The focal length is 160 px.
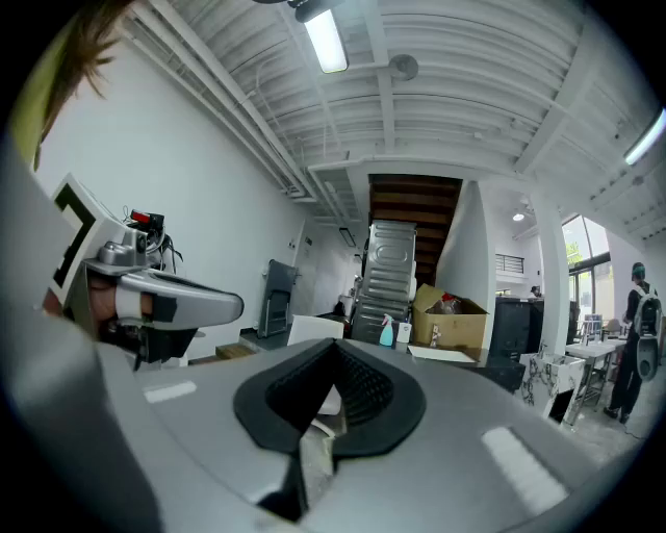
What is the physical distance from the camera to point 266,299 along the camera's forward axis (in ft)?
6.59

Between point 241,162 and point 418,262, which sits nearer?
point 241,162

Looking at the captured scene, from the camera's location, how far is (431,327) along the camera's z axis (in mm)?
1080

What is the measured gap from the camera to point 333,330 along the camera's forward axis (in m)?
1.31

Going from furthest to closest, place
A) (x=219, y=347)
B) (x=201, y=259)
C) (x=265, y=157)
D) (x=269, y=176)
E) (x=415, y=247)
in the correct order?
(x=415, y=247)
(x=269, y=176)
(x=265, y=157)
(x=219, y=347)
(x=201, y=259)

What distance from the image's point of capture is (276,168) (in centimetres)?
203.2

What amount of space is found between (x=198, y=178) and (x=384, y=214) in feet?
7.98

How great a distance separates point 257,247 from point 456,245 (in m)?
2.85

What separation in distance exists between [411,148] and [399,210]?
0.96 m

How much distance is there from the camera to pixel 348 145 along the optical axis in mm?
1691

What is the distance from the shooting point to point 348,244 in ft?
14.46

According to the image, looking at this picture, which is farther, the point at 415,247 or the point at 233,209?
the point at 415,247

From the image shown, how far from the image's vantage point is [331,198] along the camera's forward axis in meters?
2.46

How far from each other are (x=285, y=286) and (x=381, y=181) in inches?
82.21

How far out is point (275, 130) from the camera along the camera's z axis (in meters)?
1.53

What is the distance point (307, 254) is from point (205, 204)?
7.085 ft

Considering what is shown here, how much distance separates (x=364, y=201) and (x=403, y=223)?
3.543 ft

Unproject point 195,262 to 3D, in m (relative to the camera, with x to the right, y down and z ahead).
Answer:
(-1.413, -0.013, 1.283)

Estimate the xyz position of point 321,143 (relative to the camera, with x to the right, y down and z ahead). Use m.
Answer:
(-0.172, -1.528, 1.690)

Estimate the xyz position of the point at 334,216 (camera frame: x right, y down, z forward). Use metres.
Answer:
(-0.002, -0.995, 3.156)

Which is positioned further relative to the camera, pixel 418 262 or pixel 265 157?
pixel 418 262

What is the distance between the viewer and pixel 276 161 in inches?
69.22

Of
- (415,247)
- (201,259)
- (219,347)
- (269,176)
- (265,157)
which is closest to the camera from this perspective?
(201,259)
